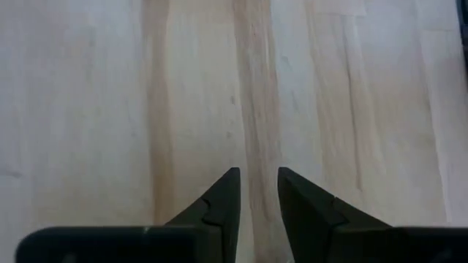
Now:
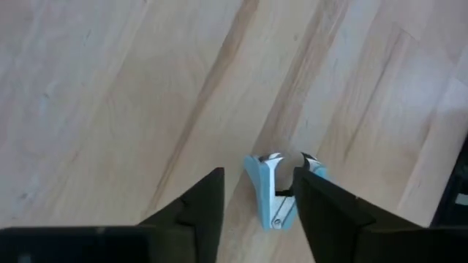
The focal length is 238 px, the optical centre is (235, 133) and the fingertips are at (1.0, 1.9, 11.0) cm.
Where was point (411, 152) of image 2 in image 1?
[423, 134]
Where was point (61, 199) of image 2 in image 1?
out of view
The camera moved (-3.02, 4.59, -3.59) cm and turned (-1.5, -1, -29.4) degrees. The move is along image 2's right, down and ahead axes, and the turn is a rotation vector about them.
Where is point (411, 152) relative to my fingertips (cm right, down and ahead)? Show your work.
In image 1: (423, 134)
Lens distortion: small
With the camera's turn undone = (423, 134) rotated by (1.5, 1, 29.4) degrees = (405, 222)
Parallax in y = 222 - 152 = 70 px
Pixels from centre = 222 - 133 = 89 px
Depth = (focal length × move down - pixels from centre × move ahead) / parallax = (238 × 4.59 - 89 × (-3.59)) / 70 = (1092.42 - (-319.51)) / 70 = 1411.93 / 70 = 20.2 cm
Right of the camera = (x - centre x) × depth / focal length = (411 - 235) × 20.2 / 238 = 14.9 cm
Down from the camera = (y - centre y) × depth / focal length = (152 - 133) × 20.2 / 238 = 1.6 cm
Offset = (right, down, depth) - fingertips = (14.9, 1.6, 20.2) - (1.0, 1.9, 11.0) = (13.9, -0.3, 9.2) cm
Would closing now pinch that exact spot? no
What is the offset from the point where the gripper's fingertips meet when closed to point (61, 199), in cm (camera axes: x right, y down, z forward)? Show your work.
In image 1: out of view, so can't triangulate
Depth by eye ≈ 12.9 cm
Right of the camera ≈ -9.6 cm
Down from the camera ≈ 3.6 cm
Offset = (right, down, depth) - fingertips = (-9.6, 3.6, 12.9) - (1.0, 1.9, 11.0) = (-10.6, 1.7, 1.9) cm
Would closing now pinch that exact spot? no
